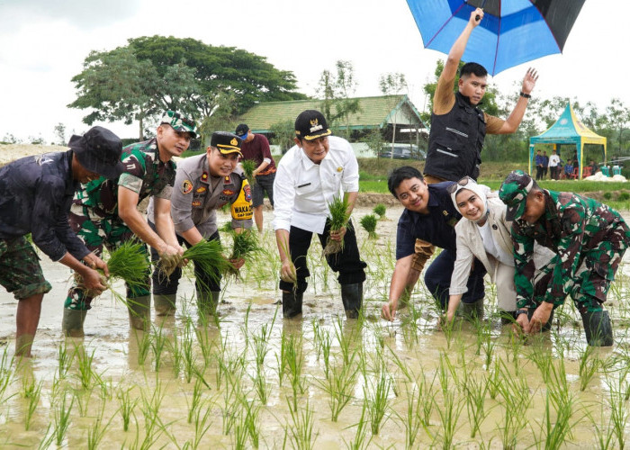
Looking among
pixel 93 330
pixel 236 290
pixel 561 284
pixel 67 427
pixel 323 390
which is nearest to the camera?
pixel 67 427

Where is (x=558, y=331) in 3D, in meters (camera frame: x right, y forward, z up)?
(1.68, 4.43, -0.74)

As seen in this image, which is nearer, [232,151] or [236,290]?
[232,151]

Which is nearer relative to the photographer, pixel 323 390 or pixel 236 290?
pixel 323 390

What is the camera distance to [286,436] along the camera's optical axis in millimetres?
2445

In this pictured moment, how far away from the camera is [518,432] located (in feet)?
8.38

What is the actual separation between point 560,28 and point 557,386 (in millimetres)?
3327

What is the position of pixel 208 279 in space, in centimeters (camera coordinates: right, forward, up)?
(-81, 489, -41)

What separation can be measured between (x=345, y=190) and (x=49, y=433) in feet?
9.32

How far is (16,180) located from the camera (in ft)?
10.9

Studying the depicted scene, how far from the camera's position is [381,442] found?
2529 mm

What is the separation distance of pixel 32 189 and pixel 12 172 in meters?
0.15

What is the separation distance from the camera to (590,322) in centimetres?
387

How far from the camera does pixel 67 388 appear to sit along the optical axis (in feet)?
9.74

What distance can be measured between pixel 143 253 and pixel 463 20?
3185 mm

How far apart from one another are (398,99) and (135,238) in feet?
90.6

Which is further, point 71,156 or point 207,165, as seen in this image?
point 207,165

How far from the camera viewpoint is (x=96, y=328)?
459cm

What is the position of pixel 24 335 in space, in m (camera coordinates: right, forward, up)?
(-1.66, 3.67, -0.63)

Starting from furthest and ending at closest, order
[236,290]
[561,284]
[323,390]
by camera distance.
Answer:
[236,290]
[561,284]
[323,390]

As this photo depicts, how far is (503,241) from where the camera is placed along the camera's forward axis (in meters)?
4.19

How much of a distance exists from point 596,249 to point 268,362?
6.86ft

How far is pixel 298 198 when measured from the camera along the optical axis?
480 centimetres
